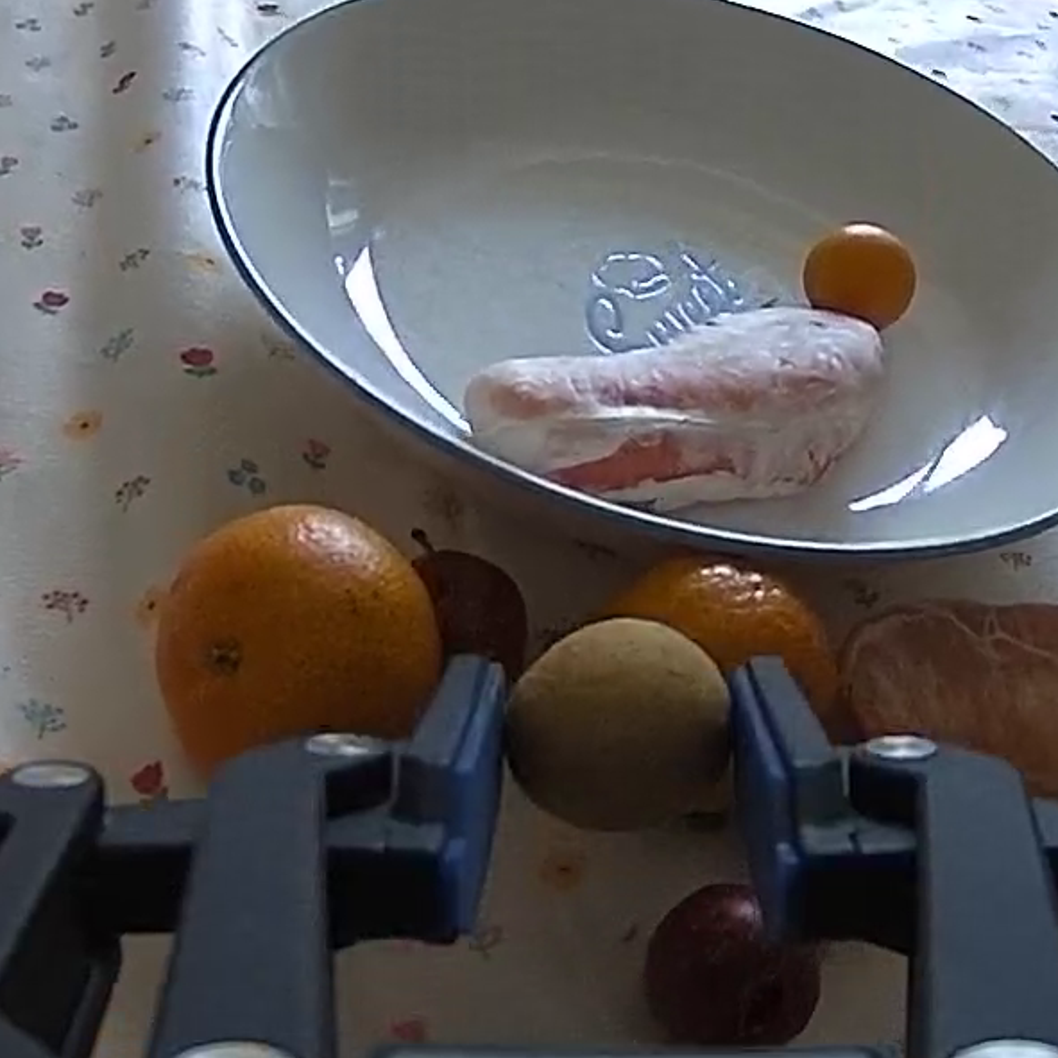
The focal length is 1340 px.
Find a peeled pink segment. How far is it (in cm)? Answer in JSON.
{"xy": [677, 407], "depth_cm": 24.2}
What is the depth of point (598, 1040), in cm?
16.8
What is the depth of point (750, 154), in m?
0.343
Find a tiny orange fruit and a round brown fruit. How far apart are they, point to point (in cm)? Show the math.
Tiny orange fruit: at (861, 273), depth ≈ 29.5 cm
Round brown fruit: at (618, 720), depth ≈ 14.1 cm
Difference in the image plane ≈ 8.1 cm
Depth difference = 29.5 - 14.1 = 15.4 cm
Distance = √(difference in the image plane² + depth difference²) = √(8.1² + 15.4²) = 17.4 cm
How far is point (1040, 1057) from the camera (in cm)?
6.0
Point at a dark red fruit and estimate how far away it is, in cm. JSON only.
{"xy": [731, 962], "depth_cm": 16.7}
